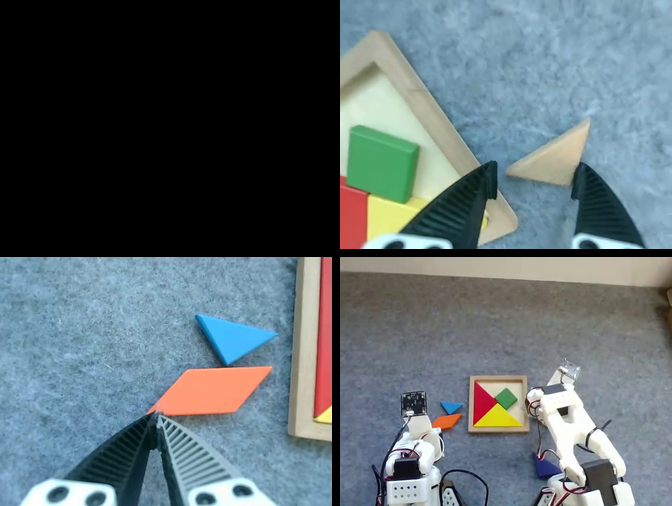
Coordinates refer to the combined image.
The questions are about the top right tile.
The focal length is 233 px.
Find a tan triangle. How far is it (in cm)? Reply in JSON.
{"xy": [554, 155], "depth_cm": 11.2}
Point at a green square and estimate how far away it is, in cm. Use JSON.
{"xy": [380, 163], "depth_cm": 12.4}
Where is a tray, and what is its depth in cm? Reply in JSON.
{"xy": [412, 93], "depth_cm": 11.1}
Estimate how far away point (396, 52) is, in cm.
10.9
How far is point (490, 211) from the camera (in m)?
0.13
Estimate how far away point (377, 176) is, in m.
0.13
